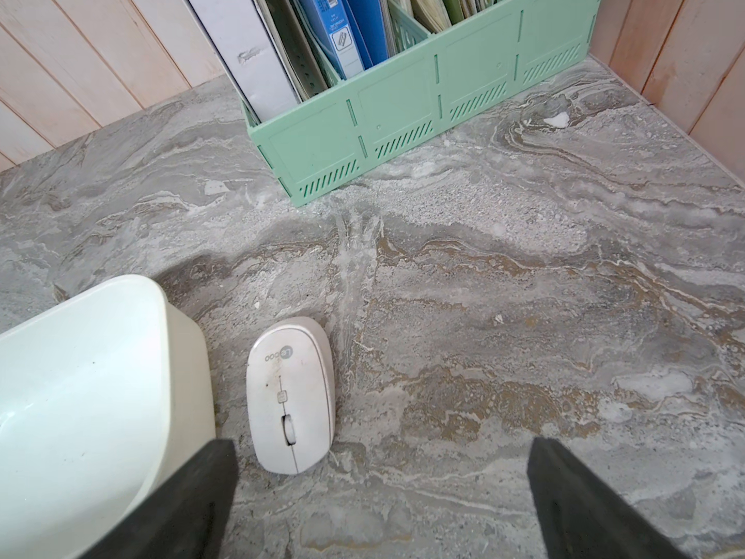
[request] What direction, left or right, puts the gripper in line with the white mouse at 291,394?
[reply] left
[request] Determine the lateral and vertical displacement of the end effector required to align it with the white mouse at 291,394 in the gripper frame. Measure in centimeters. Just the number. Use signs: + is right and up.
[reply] -6.4, -9.1
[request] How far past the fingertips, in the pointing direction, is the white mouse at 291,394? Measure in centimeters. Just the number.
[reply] 10.6
